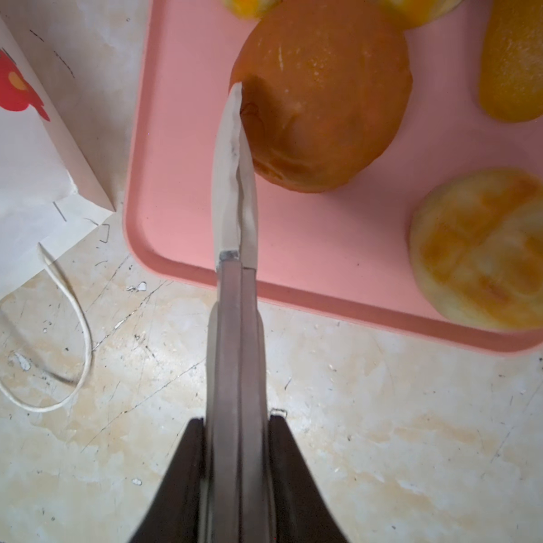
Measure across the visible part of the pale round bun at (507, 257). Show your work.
Physical size ≈ 7.2 cm
Edge pixels: (507, 169), (507, 330)
Size in pixels = 330 - 169 = 161 px
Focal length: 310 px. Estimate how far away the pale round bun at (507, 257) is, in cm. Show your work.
Depth = focal length · physical size / size in pixels = 310 · 7.2 / 161 = 13.9 cm
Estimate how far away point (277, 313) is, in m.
0.205
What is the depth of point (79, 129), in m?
0.217
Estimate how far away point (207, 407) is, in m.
0.078
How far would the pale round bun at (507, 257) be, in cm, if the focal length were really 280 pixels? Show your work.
Depth = focal length · physical size / size in pixels = 280 · 7.2 / 161 = 12.5 cm
